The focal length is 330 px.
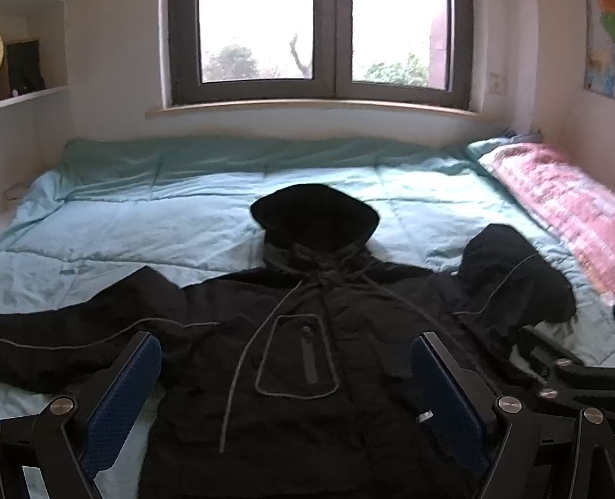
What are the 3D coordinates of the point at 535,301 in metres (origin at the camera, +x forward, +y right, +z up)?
(0.428, 0.359, -0.083)

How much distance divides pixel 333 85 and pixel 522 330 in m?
1.05

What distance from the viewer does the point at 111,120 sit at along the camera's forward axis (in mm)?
943

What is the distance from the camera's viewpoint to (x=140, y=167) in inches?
35.33

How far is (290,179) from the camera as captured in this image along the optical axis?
918mm

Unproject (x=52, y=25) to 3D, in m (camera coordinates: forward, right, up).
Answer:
(0.689, -0.871, 0.776)

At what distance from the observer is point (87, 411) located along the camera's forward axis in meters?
0.06

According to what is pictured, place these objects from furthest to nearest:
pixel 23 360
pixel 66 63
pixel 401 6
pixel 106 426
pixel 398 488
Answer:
pixel 401 6 → pixel 66 63 → pixel 23 360 → pixel 398 488 → pixel 106 426

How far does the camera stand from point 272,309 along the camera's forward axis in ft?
1.68

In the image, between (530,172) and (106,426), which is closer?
(106,426)

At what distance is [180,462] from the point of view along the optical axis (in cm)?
26.7

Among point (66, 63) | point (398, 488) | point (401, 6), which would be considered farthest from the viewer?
point (401, 6)

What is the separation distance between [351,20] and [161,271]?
1087 millimetres

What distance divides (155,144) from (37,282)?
639 millimetres

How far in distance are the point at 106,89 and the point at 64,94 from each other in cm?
17.7

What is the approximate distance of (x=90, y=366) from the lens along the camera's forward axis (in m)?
0.34

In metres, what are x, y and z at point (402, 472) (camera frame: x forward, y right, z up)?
(0.266, 0.097, -0.221)

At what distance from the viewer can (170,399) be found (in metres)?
0.33

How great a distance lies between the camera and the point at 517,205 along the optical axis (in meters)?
0.94

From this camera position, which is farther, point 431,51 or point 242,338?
point 431,51

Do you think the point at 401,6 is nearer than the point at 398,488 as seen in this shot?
No

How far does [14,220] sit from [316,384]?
79.1 cm

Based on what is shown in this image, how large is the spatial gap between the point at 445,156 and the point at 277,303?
3.038ft
